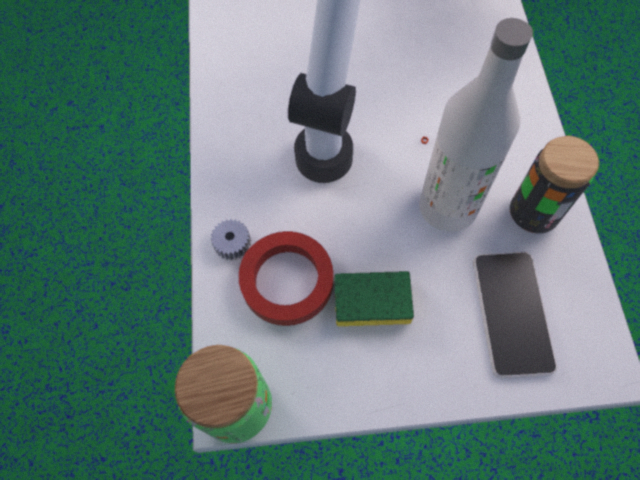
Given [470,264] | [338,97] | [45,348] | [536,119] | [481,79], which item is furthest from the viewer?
[45,348]

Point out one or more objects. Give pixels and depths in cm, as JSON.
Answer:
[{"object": "jar", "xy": [223, 394], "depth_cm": 53.6}, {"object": "sponge", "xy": [373, 298], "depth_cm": 67.1}]

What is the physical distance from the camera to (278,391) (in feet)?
2.153

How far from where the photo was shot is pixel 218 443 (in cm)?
63.5

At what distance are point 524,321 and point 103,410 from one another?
1248 millimetres

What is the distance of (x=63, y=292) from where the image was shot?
5.556 feet

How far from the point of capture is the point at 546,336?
2.185 ft

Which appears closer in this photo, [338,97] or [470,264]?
[338,97]

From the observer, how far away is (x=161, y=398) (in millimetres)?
1561

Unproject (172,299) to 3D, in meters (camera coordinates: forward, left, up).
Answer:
(1.676, 0.423, -0.171)

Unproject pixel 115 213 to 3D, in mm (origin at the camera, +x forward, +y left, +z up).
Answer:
(1797, 629, 82)

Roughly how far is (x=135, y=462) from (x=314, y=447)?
460mm

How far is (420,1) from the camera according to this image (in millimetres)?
895

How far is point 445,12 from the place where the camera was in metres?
0.884

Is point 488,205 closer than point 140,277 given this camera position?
Yes

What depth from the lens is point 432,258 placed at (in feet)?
2.357

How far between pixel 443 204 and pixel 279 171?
0.740ft

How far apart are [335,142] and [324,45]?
0.437 feet
